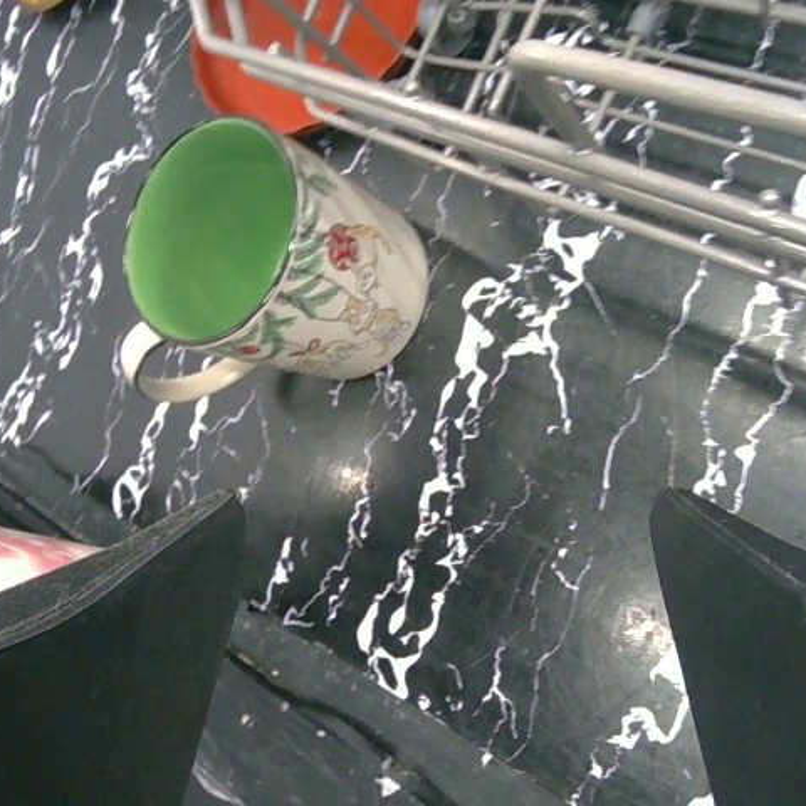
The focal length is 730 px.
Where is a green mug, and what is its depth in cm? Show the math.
Position in the image: (237, 205)
Opposite edges: (124, 255), (426, 271)
Size in pixels = sqrt((426 - 124)^2 + (271 - 255)^2) = 302 px
True size ≈ 14.3 cm
Distance from the camera = focal length * true size / size in pixels = 730 * 14.3 / 302 = 34.6 cm
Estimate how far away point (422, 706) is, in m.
0.364
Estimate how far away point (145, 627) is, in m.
0.101
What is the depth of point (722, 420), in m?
0.315
